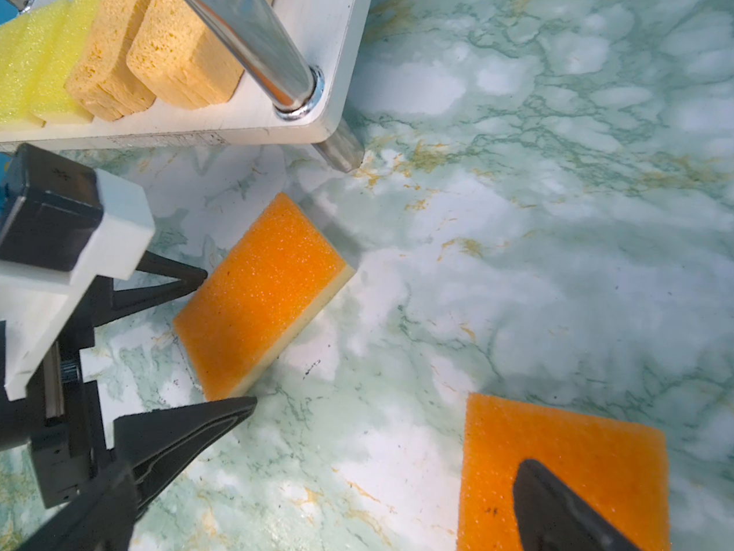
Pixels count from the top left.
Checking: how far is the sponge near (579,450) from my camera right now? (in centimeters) about 16.0 centimeters
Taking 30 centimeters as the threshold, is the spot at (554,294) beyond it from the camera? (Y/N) N
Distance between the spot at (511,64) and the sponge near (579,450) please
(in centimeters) about 18.9 centimeters
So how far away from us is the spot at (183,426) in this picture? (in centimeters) about 17.8 centimeters
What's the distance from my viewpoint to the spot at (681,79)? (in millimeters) about 197 millimeters
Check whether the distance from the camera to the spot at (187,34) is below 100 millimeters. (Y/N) N
